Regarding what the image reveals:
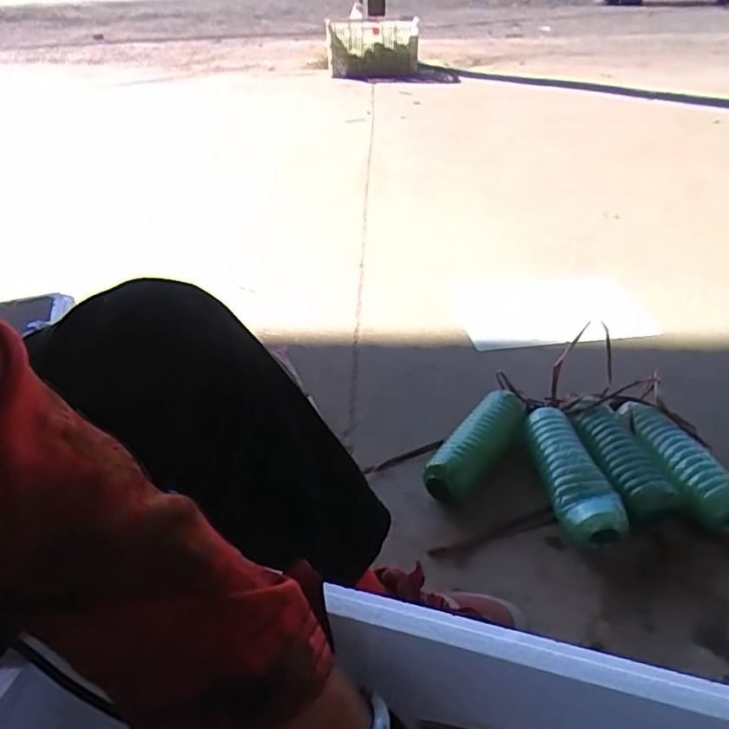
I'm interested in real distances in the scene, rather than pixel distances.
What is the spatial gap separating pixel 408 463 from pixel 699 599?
0.400 metres

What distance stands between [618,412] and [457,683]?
2.092 feet

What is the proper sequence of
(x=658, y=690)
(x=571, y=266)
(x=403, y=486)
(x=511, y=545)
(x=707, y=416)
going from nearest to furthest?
1. (x=658, y=690)
2. (x=511, y=545)
3. (x=403, y=486)
4. (x=707, y=416)
5. (x=571, y=266)

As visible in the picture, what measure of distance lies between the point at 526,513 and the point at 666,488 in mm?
179

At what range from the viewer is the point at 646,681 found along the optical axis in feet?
0.904

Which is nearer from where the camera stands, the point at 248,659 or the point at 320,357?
the point at 248,659

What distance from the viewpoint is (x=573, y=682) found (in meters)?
0.283

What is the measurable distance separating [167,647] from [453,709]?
17.7 centimetres

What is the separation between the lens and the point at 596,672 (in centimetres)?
28.3

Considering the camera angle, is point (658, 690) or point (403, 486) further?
point (403, 486)

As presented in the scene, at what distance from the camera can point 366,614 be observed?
30.8cm

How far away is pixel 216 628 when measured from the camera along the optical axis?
24.1 cm

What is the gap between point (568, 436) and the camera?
2.583ft

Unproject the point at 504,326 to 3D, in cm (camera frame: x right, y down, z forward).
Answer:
(46.4, -12.5, 185.8)

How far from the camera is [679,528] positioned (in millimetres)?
765

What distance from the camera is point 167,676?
0.237 metres

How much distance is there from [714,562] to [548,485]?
0.219 meters

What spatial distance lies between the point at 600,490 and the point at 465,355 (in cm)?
41.2

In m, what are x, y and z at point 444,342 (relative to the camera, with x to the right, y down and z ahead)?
(0.161, -0.044, 1.125)

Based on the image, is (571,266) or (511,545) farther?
(571,266)

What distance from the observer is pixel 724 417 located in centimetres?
101.9

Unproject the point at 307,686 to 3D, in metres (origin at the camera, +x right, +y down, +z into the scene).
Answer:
(-0.027, 0.150, 0.262)

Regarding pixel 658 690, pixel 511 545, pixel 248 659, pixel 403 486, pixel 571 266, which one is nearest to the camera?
pixel 248 659
